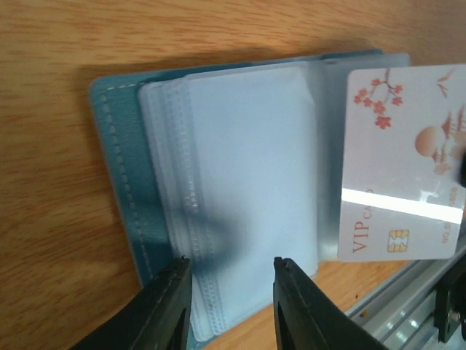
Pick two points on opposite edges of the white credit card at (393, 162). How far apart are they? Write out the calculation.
Physical size ≈ 4.8 cm
Endpoints: (343, 162), (455, 162)
Size in the image = 455 - 343 = 112 px
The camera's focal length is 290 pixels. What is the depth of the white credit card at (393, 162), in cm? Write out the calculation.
Distance from the camera = focal length · physical size / size in the image = 290 · 4.8 / 112 = 12.4 cm
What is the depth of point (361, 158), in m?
0.116
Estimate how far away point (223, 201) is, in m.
0.097
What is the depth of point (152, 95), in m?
0.079
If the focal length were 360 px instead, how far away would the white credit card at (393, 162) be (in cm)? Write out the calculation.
Distance from the camera = focal length · physical size / size in the image = 360 · 4.8 / 112 = 15.4 cm
